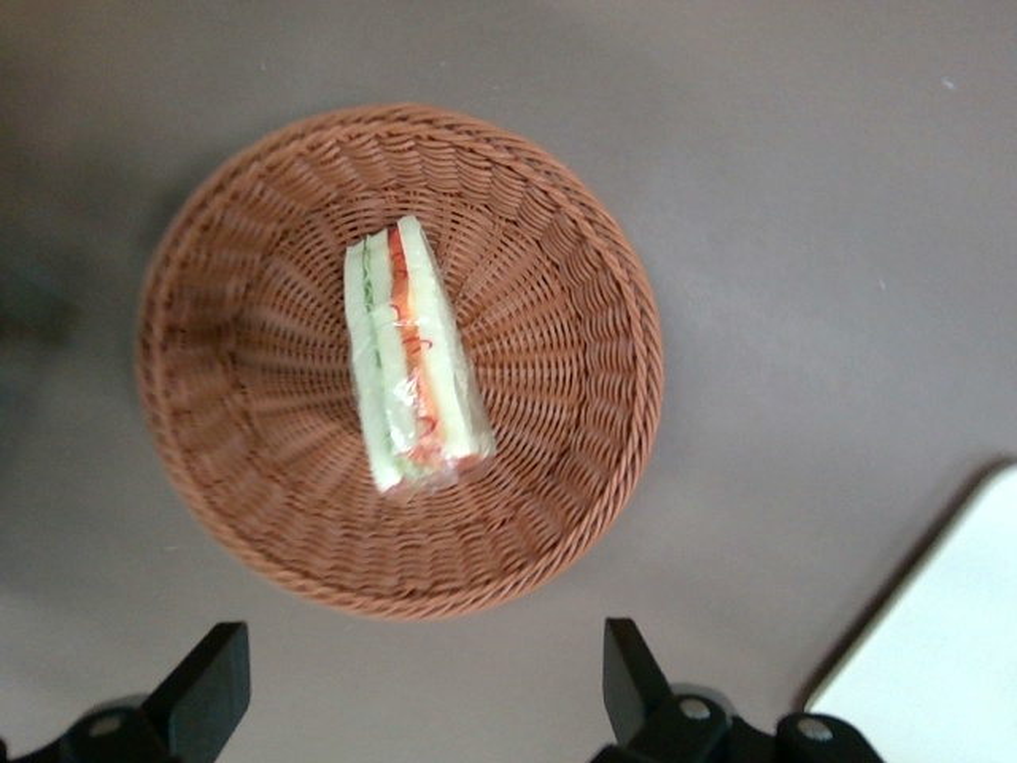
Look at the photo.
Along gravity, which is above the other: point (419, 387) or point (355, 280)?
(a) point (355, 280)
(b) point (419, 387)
(b)
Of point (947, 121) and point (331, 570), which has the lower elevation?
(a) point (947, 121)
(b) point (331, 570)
(a)
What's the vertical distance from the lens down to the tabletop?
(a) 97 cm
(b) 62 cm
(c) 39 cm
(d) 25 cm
(c)
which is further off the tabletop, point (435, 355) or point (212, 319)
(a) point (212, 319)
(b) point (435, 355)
(b)
